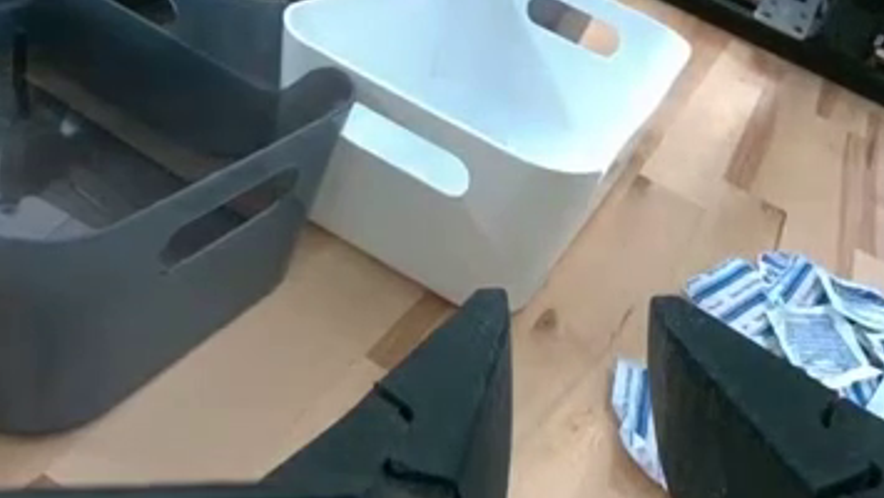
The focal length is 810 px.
If the white bin @ [516, 105] were picked up and set down at the grey bin @ [23, 187], which way would it have moved across the image: left or right?
left
To land on the grey bin @ [23, 187], should the white bin @ [516, 105] move up or down on screen?
down
